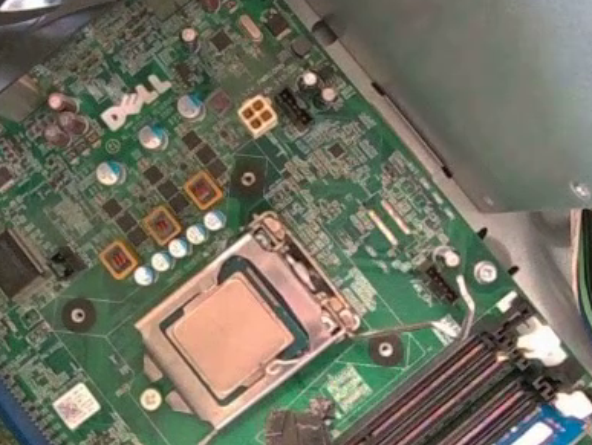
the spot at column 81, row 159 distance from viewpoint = 8 inches
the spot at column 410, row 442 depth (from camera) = 8 inches
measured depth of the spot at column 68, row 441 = 8 inches
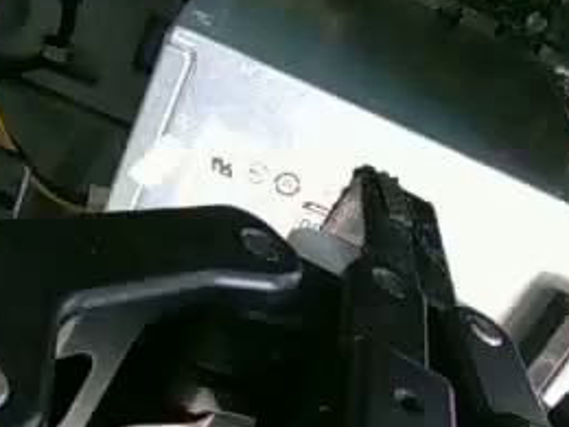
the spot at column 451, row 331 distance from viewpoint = 5 inches
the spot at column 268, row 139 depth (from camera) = 9 inches
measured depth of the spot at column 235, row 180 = 9 inches
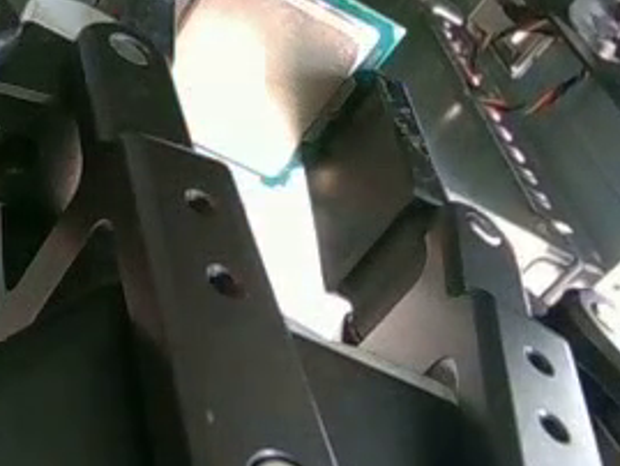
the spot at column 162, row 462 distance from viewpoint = 3 inches
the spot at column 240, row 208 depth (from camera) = 4 inches
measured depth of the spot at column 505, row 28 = 13 inches
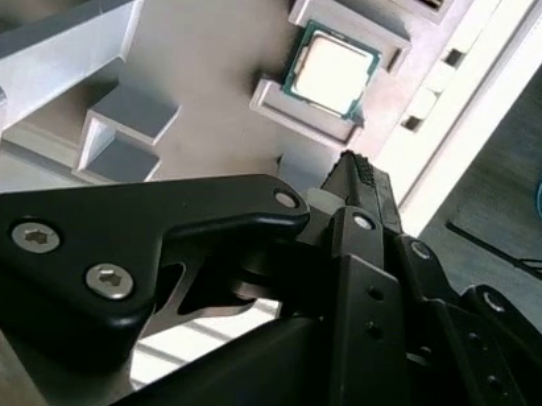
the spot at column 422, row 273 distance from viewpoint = 5 inches
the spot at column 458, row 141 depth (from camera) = 11 inches
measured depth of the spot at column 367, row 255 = 4 inches
